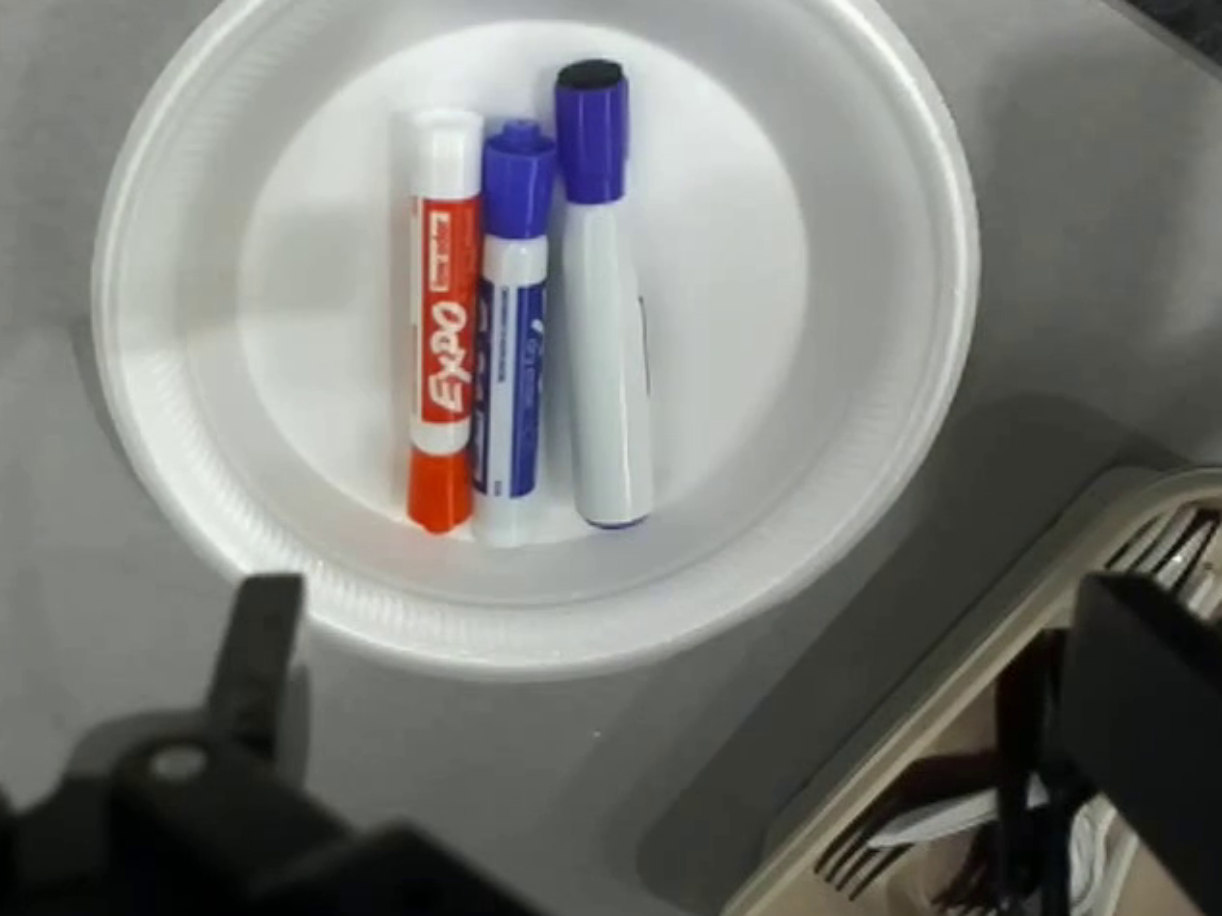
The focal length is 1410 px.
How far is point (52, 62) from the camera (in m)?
0.35
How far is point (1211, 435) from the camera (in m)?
0.41
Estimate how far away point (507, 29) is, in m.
0.34
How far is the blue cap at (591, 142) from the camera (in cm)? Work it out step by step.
True size ≈ 3.4 cm
Edges: (591, 60), (591, 203)
Size in the image = 203 - 60 = 143 px
Depth = focal length × true size / size in the image = 1410 × 3.4 / 143 = 33.5 cm
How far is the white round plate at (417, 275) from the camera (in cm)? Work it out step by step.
True size ≈ 21.9 cm
Edges: (95, 275), (976, 275)
Size in the image = 976 - 95 = 881 px
Depth = focal length × true size / size in the image = 1410 × 21.9 / 881 = 35.0 cm
